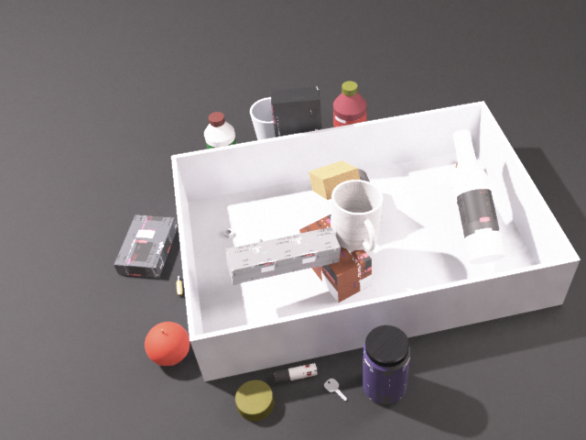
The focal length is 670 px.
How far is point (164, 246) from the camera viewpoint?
3.985 feet

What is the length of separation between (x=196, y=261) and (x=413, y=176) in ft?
1.49

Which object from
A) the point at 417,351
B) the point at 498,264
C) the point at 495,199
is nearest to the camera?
the point at 417,351

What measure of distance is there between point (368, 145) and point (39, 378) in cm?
70.7

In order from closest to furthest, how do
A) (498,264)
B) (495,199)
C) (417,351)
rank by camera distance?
(417,351), (498,264), (495,199)

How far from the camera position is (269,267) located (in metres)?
1.05

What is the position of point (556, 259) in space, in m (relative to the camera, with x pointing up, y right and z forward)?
(-0.065, 0.430, 1.077)

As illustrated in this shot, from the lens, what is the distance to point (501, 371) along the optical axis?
3.372ft

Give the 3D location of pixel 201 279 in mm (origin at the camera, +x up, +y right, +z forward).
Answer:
(-104, -160, 1189)

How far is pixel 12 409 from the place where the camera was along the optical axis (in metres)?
1.05

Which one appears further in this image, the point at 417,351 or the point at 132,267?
the point at 132,267

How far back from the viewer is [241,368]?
3.450 feet

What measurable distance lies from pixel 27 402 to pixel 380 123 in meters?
0.77

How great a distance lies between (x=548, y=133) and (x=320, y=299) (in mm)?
628

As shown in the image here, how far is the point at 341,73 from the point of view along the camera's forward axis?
156.3cm

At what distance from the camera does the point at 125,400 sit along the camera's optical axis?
3.439 feet

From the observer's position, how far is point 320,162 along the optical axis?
1306mm

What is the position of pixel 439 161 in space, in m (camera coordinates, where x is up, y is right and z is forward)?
(0.117, 0.295, 1.342)

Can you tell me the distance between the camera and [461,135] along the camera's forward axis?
3.800 feet

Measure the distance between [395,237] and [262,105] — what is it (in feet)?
1.25

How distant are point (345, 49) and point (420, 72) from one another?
0.662 ft

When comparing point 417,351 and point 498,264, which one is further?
point 498,264

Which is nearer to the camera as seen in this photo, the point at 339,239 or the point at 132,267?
the point at 339,239
